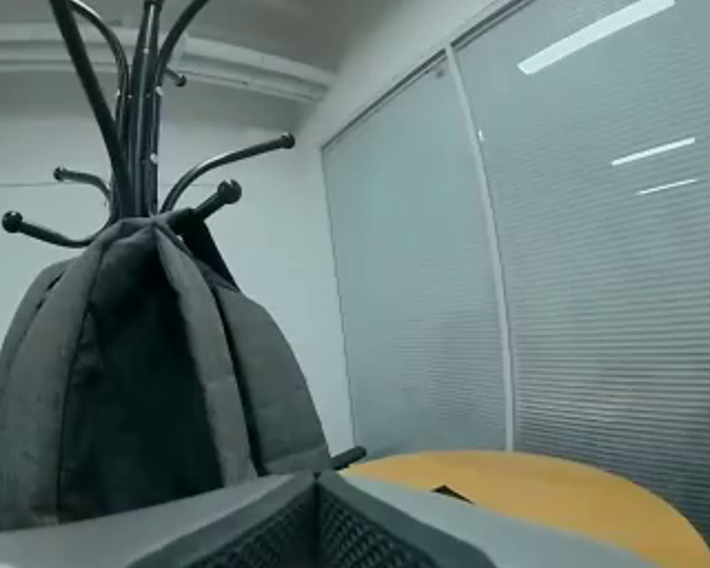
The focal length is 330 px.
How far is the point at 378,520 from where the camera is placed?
0.233ft

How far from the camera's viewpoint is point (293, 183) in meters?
2.04

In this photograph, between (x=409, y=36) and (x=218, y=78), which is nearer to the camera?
(x=409, y=36)

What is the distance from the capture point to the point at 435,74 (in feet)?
4.54

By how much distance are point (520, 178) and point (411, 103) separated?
68.1cm

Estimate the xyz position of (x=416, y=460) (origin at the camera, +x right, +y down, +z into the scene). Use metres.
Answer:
(0.202, 0.551, 0.974)

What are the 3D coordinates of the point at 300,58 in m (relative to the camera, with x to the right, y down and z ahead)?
(-0.336, -1.546, 2.069)

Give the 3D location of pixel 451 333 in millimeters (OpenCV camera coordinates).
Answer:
(410, 207, 1396)

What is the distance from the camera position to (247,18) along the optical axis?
189.5 cm

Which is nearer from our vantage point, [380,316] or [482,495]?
[482,495]

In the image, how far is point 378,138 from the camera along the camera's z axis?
1.71 meters

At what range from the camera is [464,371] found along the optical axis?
4.409ft

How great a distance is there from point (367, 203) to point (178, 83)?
1364mm

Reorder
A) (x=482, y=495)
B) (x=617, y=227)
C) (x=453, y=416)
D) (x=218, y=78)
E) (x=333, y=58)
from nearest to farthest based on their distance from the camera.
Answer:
(x=482, y=495) → (x=617, y=227) → (x=453, y=416) → (x=218, y=78) → (x=333, y=58)

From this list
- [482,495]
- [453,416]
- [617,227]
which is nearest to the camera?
[482,495]

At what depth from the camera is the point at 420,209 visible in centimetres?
151.2

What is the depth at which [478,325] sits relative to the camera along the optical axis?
129.2 cm

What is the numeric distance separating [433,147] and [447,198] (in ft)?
0.80

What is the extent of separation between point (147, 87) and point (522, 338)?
1247 millimetres

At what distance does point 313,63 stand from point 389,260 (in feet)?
4.97

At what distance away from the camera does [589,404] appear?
947 millimetres

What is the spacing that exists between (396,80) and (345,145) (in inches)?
19.64

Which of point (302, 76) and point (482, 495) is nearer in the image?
point (482, 495)
